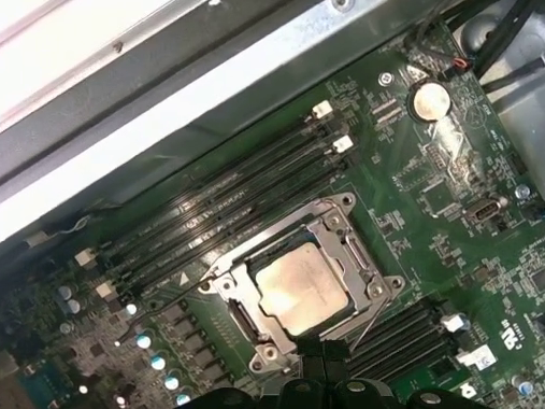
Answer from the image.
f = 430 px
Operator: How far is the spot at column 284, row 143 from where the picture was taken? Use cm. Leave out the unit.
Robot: 23.7
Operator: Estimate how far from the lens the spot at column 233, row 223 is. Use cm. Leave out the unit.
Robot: 24.4
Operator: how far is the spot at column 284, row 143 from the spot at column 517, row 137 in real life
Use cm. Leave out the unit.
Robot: 14.1
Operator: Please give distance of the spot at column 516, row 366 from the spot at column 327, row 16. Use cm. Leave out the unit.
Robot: 25.1
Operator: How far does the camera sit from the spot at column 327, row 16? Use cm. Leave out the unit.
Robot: 8.6
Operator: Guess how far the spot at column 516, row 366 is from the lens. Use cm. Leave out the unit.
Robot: 24.8
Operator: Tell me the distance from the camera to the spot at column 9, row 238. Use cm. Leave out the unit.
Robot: 9.7
